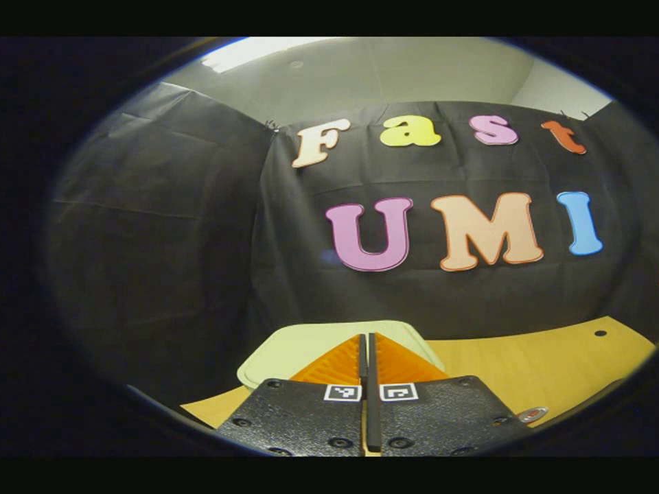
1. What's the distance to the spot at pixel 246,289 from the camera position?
It's 84.9 centimetres away.
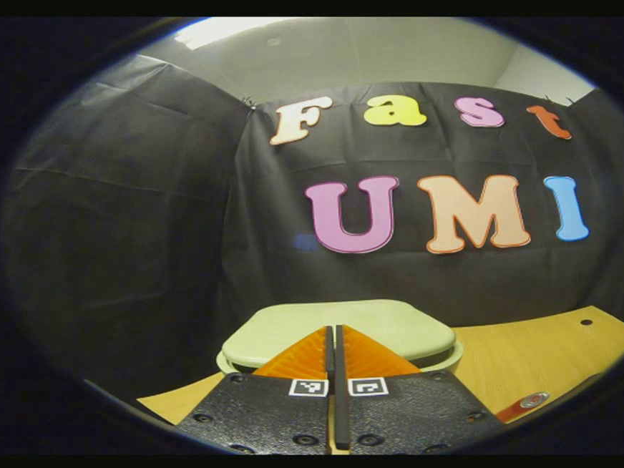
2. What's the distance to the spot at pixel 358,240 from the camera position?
It's 70.5 centimetres away.
